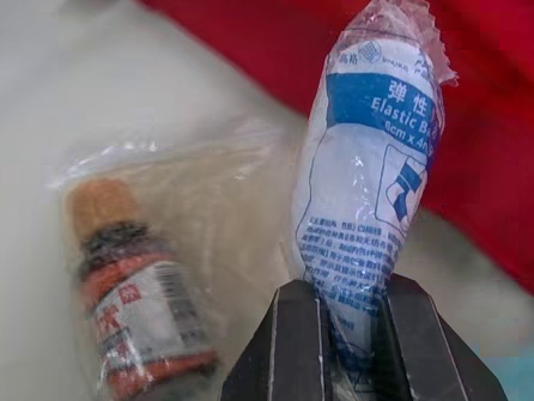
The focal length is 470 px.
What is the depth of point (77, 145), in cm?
15.5
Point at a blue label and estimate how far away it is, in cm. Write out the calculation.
Location: (382, 102)
Endpoints: (327, 89), (438, 130)
Size in pixels = √((438 − 327)² + (130 − 89)²) = 118 px
Real size ≈ 2.2 cm
Distance = focal length × real size / size in pixels = 470 × 2.2 / 118 = 8.8 cm
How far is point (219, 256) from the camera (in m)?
0.135
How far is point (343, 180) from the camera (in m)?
0.081
